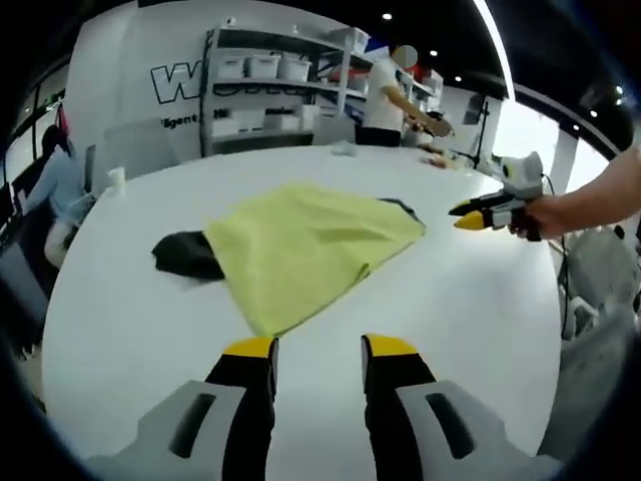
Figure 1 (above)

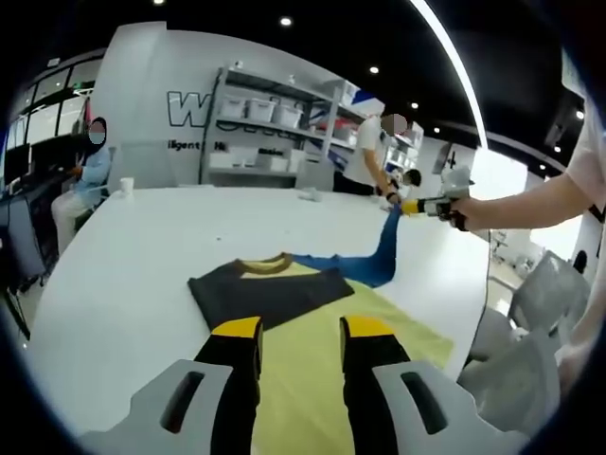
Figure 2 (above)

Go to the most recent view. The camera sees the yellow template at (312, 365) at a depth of 9.0 inches.
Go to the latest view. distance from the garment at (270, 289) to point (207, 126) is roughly 98.9 inches
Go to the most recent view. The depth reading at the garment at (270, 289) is 14.1 inches.
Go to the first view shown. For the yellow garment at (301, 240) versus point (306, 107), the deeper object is point (306, 107).
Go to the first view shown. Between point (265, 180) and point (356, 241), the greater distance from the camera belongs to point (265, 180).
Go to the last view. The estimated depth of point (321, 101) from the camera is 99.1 inches.
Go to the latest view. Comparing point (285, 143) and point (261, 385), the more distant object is point (285, 143).
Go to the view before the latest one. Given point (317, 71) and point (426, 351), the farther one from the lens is point (317, 71).
